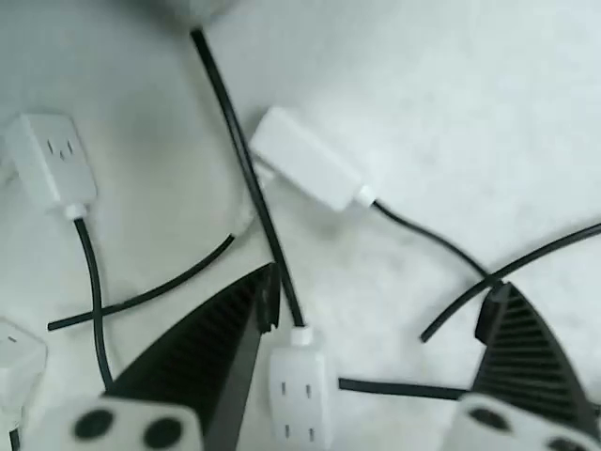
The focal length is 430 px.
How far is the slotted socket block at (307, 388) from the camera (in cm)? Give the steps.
True size ≈ 3.2 cm
Endpoints: (269, 388), (330, 388)
Size in the image = 330 - 269 = 61 px
Distance = focal length * true size / size in the image = 430 * 3.2 / 61 = 22.6 cm
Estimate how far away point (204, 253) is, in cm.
23.1
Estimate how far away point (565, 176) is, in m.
0.17
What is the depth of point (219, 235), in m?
0.23
